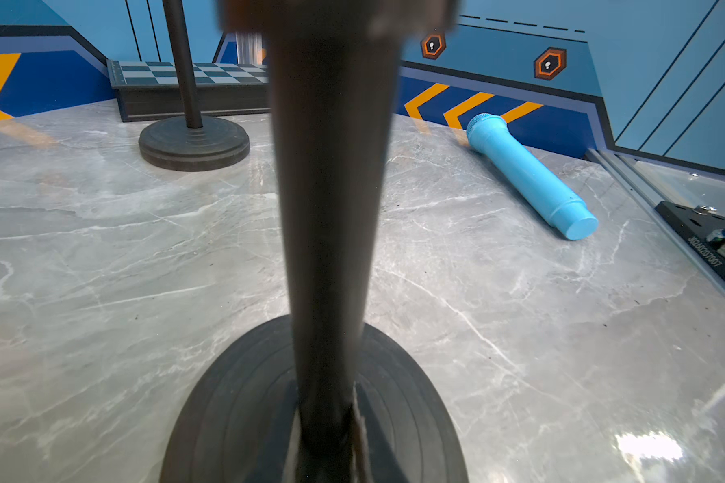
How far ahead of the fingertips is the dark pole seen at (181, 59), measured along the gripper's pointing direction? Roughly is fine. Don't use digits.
ten inches
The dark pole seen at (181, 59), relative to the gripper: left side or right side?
left
